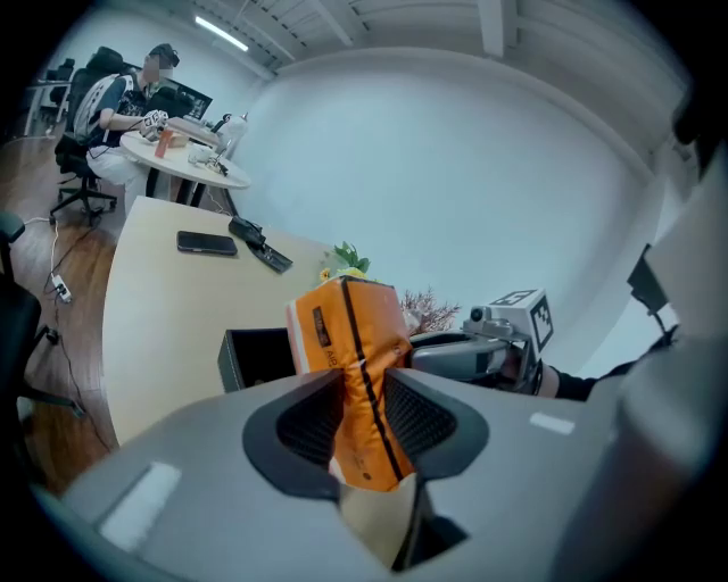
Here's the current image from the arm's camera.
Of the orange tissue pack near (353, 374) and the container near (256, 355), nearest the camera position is the orange tissue pack.
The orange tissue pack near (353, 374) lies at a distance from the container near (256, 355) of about 209 millimetres.
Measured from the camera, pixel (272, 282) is 465 millimetres away.
